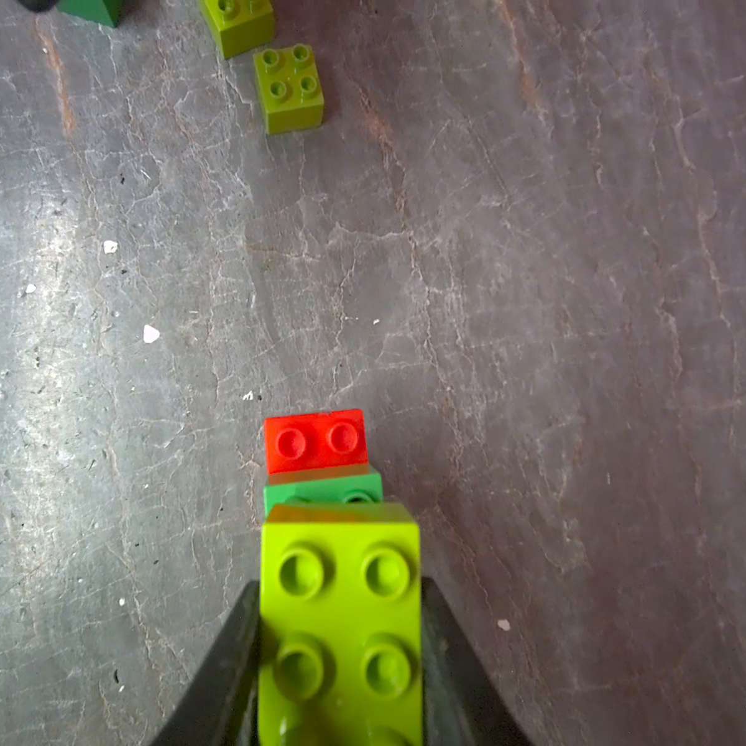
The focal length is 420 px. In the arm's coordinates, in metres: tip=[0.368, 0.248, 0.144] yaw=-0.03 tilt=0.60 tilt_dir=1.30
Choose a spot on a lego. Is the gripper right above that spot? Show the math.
Lego: at (291, 99)
Going straight down, the gripper lands at: (331, 603)
Error right in the picture: about -0.006 m
Error up in the picture: about 0.193 m
Picture right, in the arm's axes = (cos(yaw), sin(yaw)) = (cos(-0.03), sin(-0.03)) = (1.000, -0.030)
Picture up, in the arm's axes = (-sin(yaw), cos(yaw)) = (0.030, 1.000)
Move = error right * picture right + error up * picture up = -0.006 * (1.000, -0.030) + 0.193 * (0.030, 1.000) = (0.000, 0.193) m
Goal = tip + move = (0.368, 0.248) + (0.000, 0.193) = (0.368, 0.441) m
Length of the move = sqrt(0.000^2 + 0.193^2) = 0.193 m
Lined up (within 0.02 m)? 0.193 >= 0.02, so no
